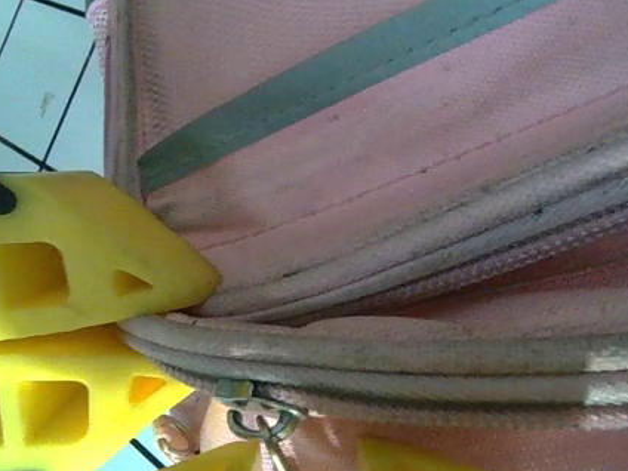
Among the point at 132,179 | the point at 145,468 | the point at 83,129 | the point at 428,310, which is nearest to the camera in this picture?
the point at 428,310

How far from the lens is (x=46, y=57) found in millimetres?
394

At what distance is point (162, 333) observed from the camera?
0.09 m

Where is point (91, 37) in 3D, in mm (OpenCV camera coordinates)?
(-144, -127, 374)

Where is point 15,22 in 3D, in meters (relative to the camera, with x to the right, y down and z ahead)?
(-0.217, -0.154, 0.420)

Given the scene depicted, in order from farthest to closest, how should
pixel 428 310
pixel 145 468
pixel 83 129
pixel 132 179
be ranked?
pixel 83 129
pixel 145 468
pixel 132 179
pixel 428 310

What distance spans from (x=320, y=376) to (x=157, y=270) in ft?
0.11

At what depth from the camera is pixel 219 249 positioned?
11.4cm

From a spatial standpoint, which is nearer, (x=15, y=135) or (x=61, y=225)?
(x=61, y=225)

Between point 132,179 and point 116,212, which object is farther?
point 132,179

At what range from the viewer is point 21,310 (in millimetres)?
89

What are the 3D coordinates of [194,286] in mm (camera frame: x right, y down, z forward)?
(-21, 9, 100)

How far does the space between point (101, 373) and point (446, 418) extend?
5.6 centimetres

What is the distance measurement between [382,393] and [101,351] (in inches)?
1.89

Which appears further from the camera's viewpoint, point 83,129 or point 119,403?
point 83,129

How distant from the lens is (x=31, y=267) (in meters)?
0.09

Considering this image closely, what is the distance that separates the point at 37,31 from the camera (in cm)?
40.5

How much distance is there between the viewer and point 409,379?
0.08 meters

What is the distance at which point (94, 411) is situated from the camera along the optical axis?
0.314ft

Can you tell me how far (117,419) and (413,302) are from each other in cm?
5.4

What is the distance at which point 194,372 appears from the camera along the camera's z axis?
0.298 feet

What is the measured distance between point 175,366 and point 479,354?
1.86 inches
